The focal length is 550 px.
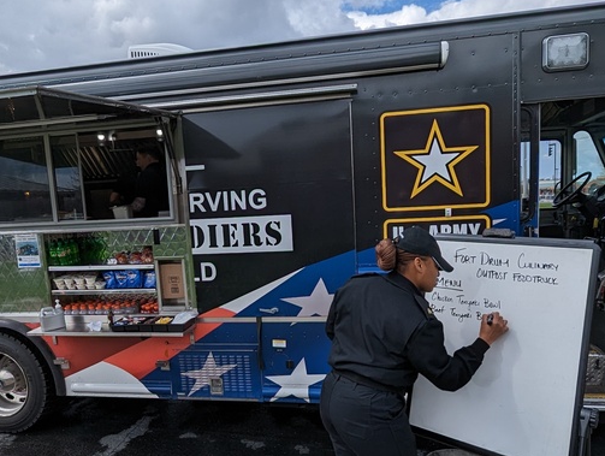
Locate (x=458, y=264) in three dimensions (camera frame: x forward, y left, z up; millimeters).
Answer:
(2669, -758, -181)

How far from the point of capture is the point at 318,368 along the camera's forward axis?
157 inches

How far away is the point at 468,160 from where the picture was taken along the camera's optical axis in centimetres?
372

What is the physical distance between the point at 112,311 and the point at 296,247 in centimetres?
158

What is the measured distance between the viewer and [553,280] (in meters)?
2.33

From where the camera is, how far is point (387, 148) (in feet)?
12.5

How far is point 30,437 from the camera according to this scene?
15.2 feet

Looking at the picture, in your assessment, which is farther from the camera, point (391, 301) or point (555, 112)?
point (555, 112)

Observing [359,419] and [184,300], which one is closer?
[359,419]

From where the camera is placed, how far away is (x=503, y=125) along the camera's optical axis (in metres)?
3.70

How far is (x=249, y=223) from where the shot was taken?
403cm

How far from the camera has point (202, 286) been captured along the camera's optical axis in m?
4.15

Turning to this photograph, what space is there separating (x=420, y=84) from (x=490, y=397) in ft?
7.10

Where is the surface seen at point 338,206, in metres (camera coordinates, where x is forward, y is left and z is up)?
(3.90, -0.25, 0.15)

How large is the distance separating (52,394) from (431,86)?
3.97 meters

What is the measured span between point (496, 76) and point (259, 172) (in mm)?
1732

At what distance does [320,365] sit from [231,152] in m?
1.70

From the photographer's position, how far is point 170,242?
166 inches

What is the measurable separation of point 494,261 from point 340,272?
152 cm

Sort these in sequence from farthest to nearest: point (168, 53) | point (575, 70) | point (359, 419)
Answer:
point (168, 53) → point (575, 70) → point (359, 419)

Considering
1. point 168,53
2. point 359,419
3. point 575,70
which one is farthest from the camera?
point 168,53

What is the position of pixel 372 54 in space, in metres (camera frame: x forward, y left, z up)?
(3.81, -0.47, 1.17)

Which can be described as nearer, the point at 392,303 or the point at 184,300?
the point at 392,303
